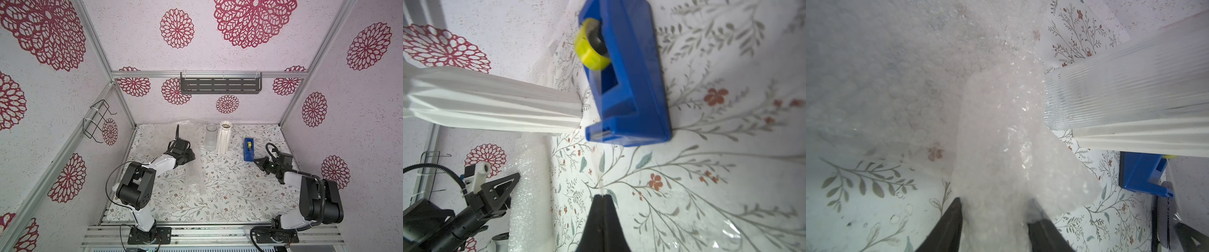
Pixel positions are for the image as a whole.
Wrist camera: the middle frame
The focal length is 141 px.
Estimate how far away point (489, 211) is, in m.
0.322
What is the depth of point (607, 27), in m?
0.119
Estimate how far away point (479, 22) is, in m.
0.387
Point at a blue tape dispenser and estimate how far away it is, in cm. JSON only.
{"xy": [634, 87], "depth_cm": 11.7}
